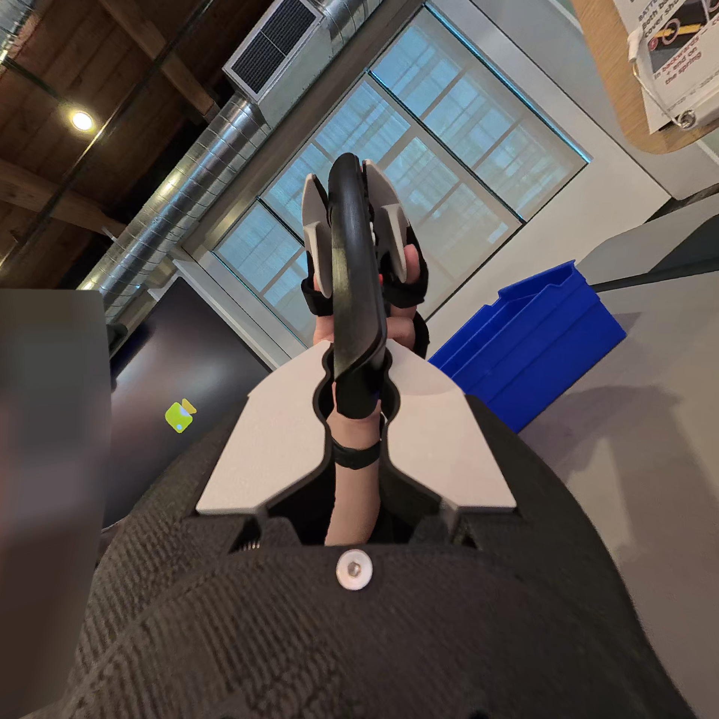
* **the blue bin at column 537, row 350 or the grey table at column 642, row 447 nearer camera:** the grey table
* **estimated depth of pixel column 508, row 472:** 7.1 centimetres
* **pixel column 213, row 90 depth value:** 250.3 centimetres
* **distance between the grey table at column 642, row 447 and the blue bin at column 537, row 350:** 13.4 centimetres
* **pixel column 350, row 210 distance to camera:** 13.1 centimetres
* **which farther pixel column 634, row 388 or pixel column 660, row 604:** pixel column 634, row 388
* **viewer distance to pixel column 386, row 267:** 23.0 centimetres
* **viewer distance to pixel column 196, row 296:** 151.9 centimetres
